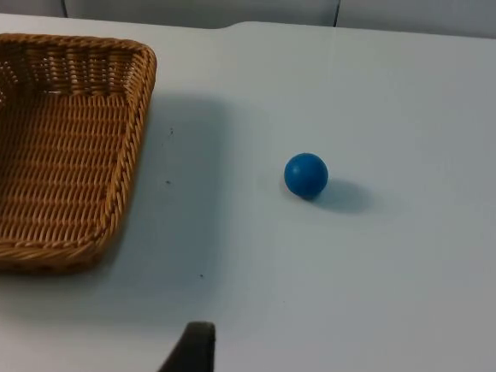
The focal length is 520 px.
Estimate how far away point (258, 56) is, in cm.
64.4
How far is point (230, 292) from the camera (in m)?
0.440
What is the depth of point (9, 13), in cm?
68.8
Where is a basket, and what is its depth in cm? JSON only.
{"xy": [55, 104], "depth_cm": 56.6}
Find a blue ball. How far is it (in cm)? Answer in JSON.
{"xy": [306, 171], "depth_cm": 49.0}
